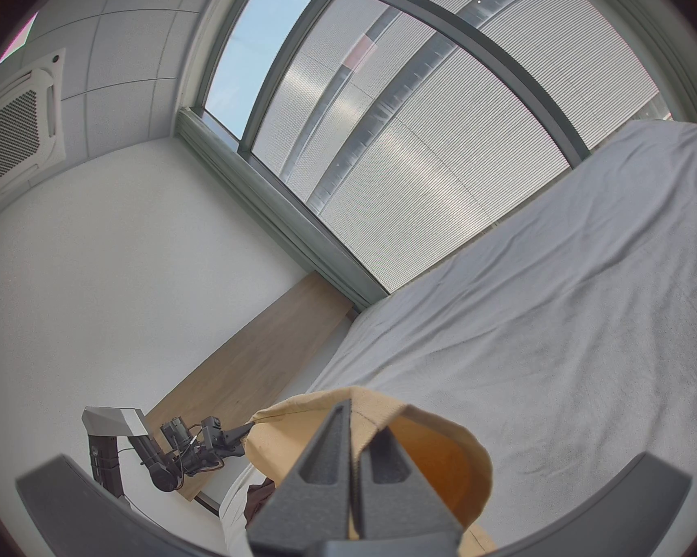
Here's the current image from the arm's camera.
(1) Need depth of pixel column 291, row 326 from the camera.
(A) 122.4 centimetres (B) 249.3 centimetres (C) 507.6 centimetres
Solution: (A) 122.4 centimetres
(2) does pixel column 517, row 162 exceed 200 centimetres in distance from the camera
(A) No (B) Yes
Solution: (A) No
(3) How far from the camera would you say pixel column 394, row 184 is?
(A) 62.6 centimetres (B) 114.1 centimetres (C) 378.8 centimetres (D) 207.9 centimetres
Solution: (B) 114.1 centimetres
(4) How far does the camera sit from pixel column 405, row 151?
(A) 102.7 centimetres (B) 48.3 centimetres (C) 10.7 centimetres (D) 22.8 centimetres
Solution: (A) 102.7 centimetres
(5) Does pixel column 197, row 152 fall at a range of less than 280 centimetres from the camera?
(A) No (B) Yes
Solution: (B) Yes
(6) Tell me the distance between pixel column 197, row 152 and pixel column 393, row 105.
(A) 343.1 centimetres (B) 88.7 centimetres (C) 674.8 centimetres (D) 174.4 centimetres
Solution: (D) 174.4 centimetres
